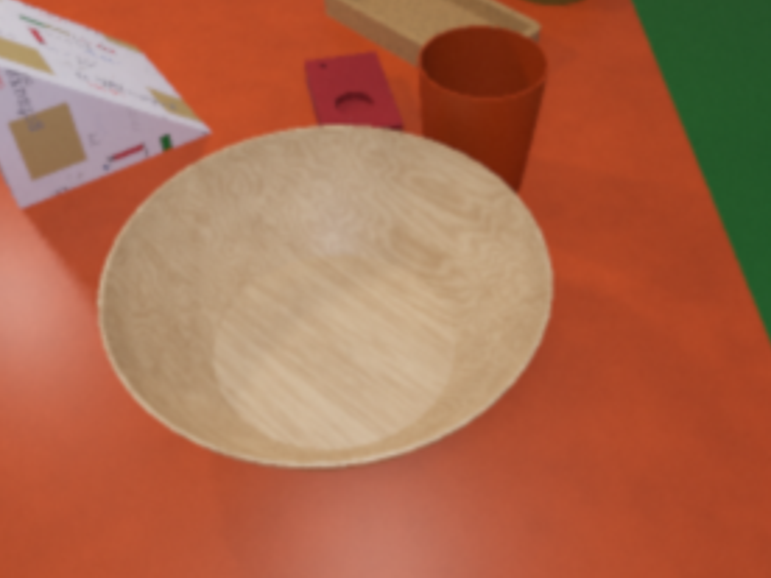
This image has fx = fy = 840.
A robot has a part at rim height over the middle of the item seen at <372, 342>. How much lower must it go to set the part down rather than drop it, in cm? 7.0
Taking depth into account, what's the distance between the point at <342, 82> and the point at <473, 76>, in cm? 11.7
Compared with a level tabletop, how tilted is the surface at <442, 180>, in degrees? 61
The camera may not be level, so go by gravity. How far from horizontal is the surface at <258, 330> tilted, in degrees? 0
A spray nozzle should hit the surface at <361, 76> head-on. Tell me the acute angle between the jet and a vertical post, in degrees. 0
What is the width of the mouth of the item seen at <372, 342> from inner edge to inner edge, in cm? 24.0
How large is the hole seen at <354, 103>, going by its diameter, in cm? 3.0
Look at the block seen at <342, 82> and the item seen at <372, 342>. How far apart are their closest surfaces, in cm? 7.0
